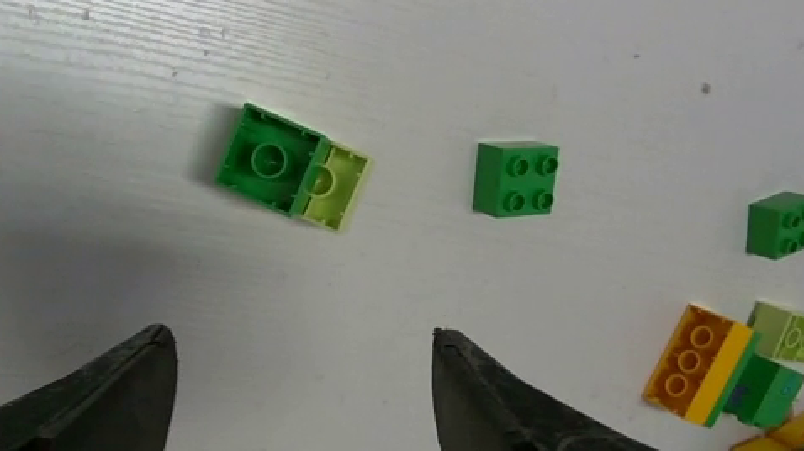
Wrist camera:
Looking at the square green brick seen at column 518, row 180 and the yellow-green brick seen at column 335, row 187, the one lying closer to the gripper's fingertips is the yellow-green brick.
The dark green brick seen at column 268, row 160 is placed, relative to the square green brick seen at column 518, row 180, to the left in this shot.
